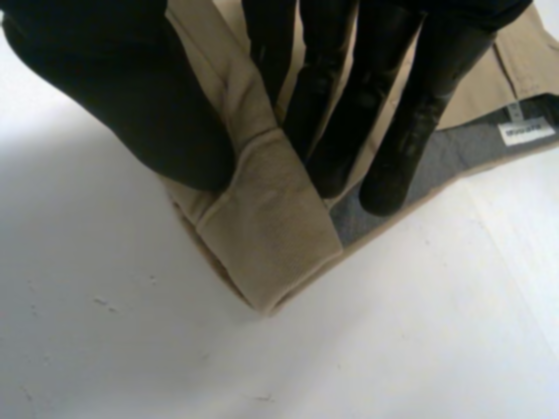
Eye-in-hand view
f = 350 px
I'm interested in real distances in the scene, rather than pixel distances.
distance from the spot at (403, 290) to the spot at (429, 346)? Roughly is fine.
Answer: I'd say 30 mm.
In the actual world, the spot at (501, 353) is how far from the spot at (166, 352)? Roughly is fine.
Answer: Close to 171 mm.
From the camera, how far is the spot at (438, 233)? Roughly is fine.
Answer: The spot at (438, 233) sits about 185 mm away.
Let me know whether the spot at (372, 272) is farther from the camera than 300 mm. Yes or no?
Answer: No
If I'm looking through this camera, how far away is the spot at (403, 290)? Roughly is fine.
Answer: The spot at (403, 290) sits about 166 mm away.
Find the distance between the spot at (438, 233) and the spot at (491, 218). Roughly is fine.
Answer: Straight line: 49 mm.
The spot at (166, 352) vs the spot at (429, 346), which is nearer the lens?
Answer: The spot at (166, 352) is in front.
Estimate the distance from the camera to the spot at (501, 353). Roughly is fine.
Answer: It's about 181 mm away.
